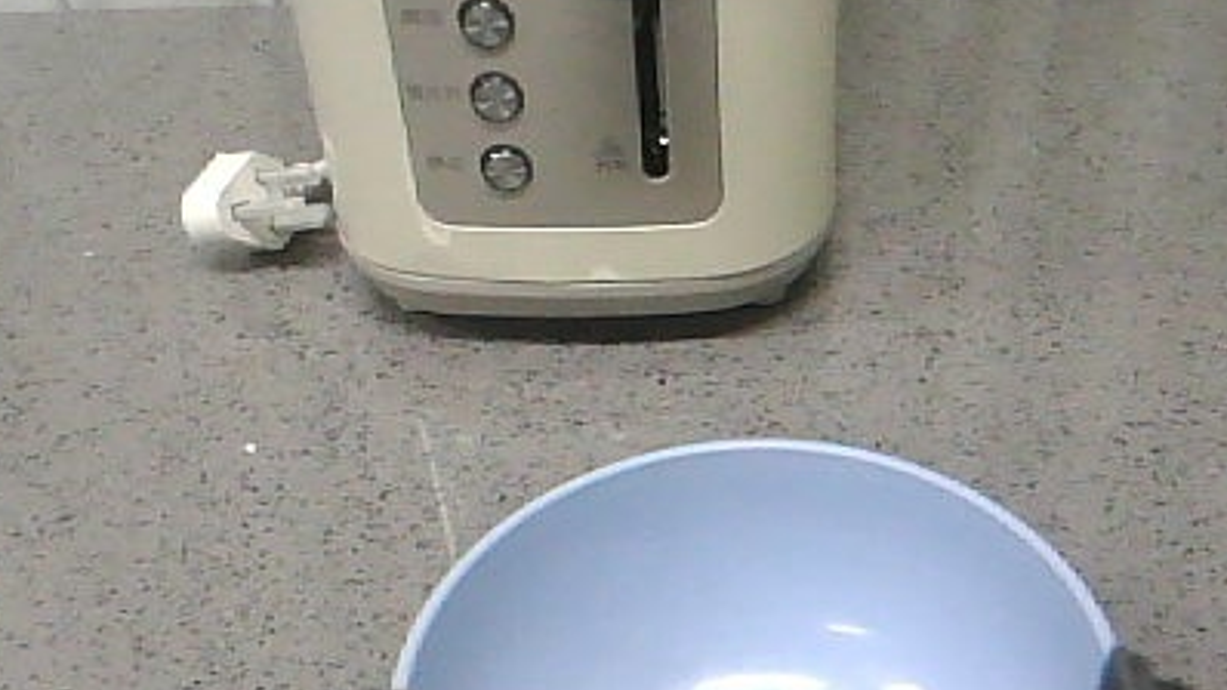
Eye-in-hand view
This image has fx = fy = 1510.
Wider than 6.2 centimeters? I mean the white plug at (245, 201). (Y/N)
N
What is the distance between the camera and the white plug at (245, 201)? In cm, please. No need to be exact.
47
